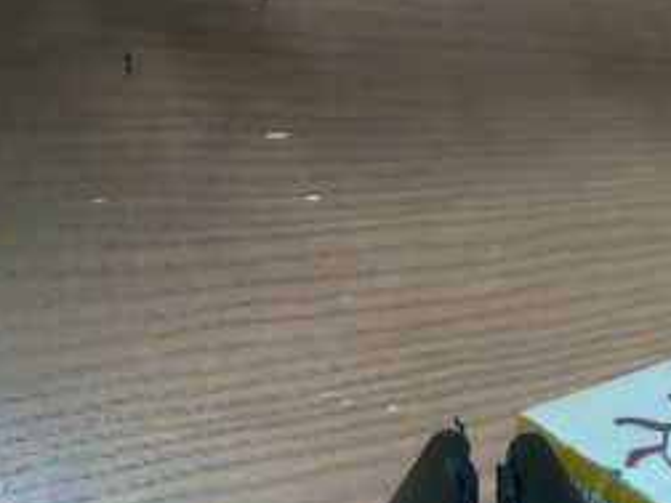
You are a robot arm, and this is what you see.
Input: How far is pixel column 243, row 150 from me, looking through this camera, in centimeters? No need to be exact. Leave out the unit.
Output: 21
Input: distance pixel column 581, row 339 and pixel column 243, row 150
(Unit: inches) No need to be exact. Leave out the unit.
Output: 5
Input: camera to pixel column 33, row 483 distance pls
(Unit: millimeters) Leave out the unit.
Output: 192
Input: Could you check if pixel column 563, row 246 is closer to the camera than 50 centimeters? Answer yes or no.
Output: Yes
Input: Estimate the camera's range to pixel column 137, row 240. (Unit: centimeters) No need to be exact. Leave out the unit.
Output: 20
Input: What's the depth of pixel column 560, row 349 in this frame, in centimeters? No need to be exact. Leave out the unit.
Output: 26
